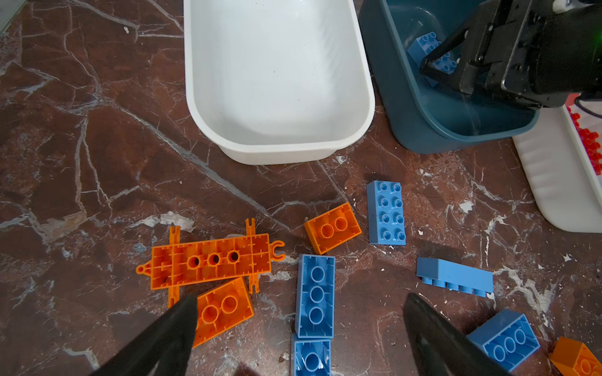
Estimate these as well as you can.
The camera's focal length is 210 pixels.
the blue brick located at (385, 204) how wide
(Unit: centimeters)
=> 3.7 cm
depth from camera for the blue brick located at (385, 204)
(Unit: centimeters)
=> 22.5 cm
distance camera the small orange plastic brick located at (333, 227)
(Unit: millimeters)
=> 211 mm
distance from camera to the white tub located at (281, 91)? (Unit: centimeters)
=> 25.3 cm
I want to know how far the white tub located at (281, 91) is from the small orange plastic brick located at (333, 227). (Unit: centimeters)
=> 16.1 cm
